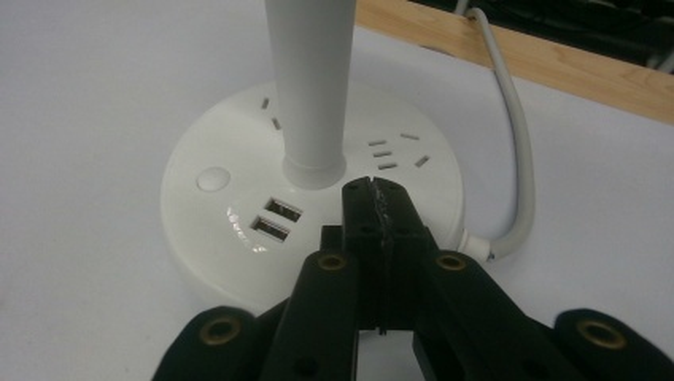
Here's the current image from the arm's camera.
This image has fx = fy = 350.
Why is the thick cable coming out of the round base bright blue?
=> It isn't blue; it's a pale grey-white.
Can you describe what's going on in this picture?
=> A dark gripper with its jaws closed reaches in from the bottom of the view toward a round white base with an upright post, sockets and USB ports. The base sits on a pale surface, and its cable runs off toward a wooden strip at the back.
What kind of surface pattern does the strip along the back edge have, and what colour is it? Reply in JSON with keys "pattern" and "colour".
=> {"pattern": "wood grain", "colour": "light tan"}
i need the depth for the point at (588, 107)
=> 20.9 centimetres
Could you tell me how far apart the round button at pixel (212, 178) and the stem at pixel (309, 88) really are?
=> 5.7 centimetres
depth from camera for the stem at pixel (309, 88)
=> 9.6 centimetres
